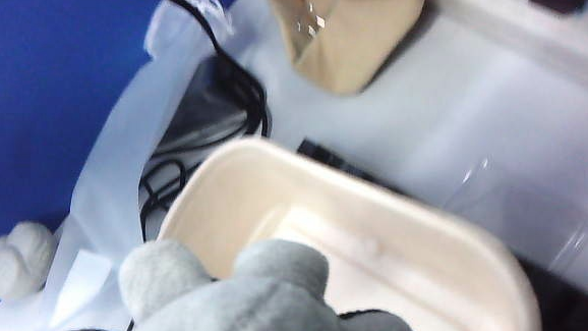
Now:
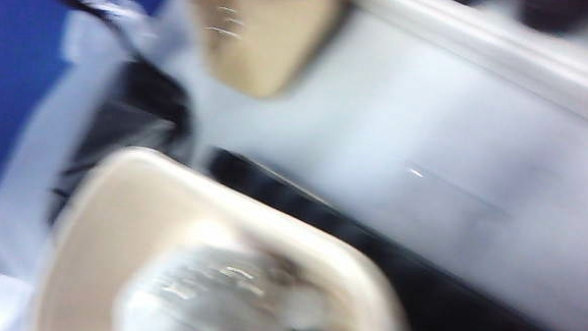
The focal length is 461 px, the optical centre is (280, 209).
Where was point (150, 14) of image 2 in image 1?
[221, 10]
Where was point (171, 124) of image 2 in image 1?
[245, 115]
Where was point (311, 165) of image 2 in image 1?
[390, 158]
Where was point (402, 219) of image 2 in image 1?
[484, 211]
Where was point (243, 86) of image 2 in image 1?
[323, 81]
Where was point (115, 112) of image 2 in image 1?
[198, 103]
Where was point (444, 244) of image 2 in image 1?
[526, 235]
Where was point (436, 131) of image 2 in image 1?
[519, 130]
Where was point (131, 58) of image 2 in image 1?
[214, 52]
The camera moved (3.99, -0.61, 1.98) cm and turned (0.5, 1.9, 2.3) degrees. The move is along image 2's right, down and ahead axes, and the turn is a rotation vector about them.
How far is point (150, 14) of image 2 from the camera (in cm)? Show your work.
In image 1: (221, 10)
Lens distortion: small
With the camera's turn undone = (221, 10) rotated by (-0.5, -1.9, -2.3) degrees = (198, 17)
Parallax in x = 198 − 150 = 48 px
Pixels from centre = 198 − 280 = -82 px
Depth = (focal length × move right − pixels from centre × move ahead) ÷ parallax = (461 × 3.99 − (-82) × 1.98) ÷ 48 = (1839.39 − (-162.36)) ÷ 48 = 2001.75 ÷ 48 = 41.7 cm
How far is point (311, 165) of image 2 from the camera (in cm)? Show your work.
In image 1: (390, 158)
Lens distortion: small
With the camera's turn undone = (390, 158) rotated by (-0.5, -1.9, -2.3) degrees = (372, 158)
Parallax in x = 372 − 311 = 61 px
Pixels from centre = 372 − 280 = 92 px
Depth = (focal length × move right − pixels from centre × move ahead) ÷ parallax = (461 × 3.99 − 92 × 1.98) ÷ 61 = (1839.39 − 182.16) ÷ 61 = 1657.23 ÷ 61 = 27.2 cm
